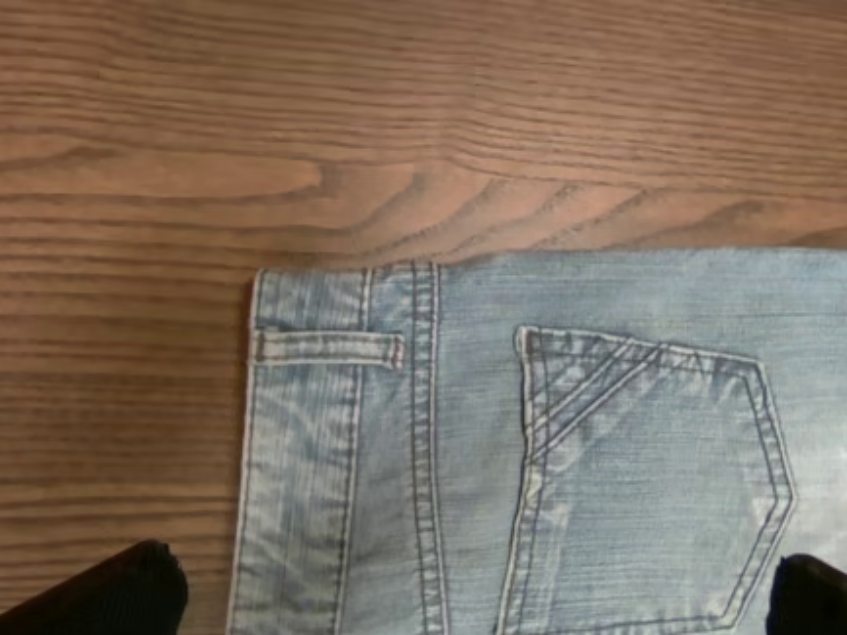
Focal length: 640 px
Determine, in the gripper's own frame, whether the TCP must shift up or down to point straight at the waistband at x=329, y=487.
down
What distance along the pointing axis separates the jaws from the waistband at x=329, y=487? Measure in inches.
5.0 in
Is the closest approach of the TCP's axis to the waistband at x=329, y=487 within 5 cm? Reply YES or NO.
NO
